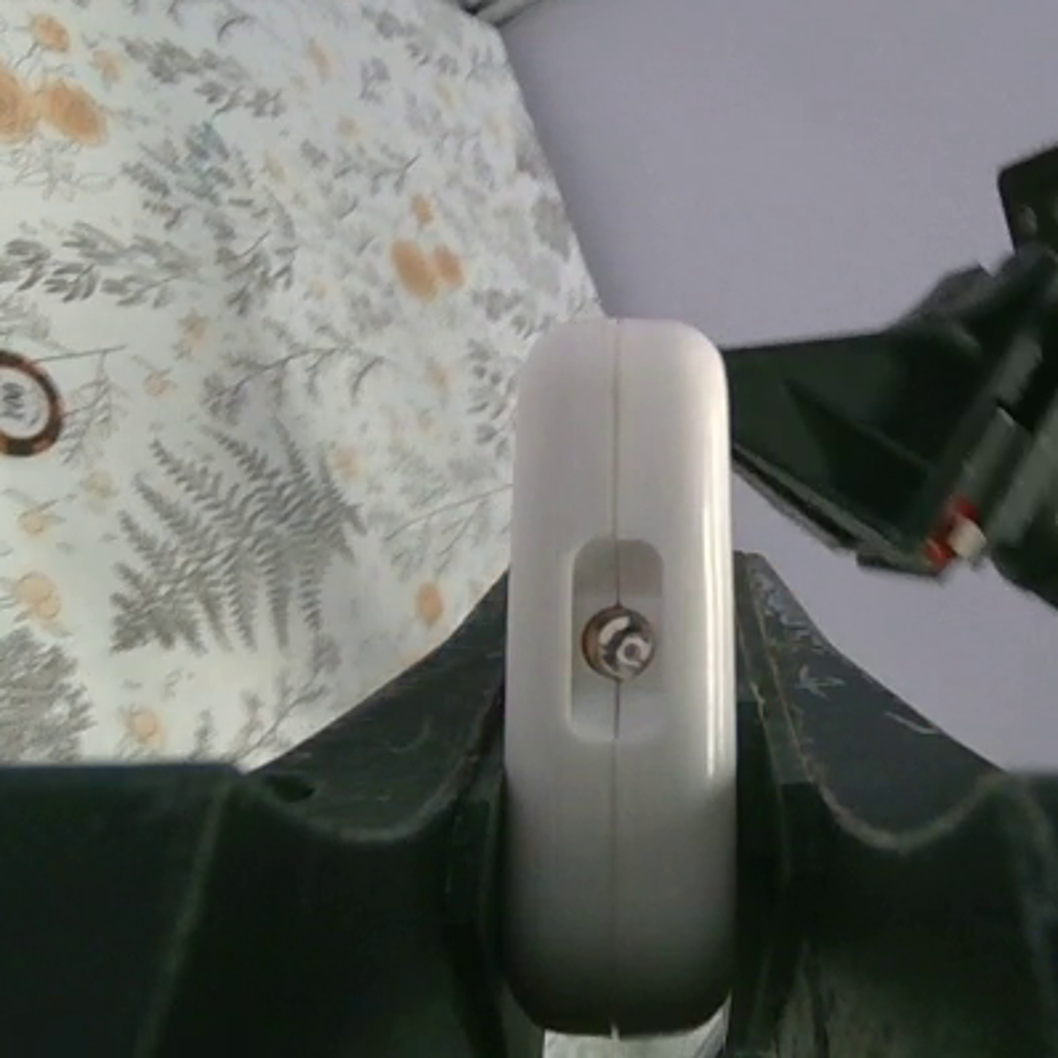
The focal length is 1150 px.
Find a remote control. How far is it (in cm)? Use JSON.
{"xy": [618, 447], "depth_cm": 8.8}
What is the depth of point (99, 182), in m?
0.48
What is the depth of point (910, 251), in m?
0.83
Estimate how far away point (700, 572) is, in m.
0.09
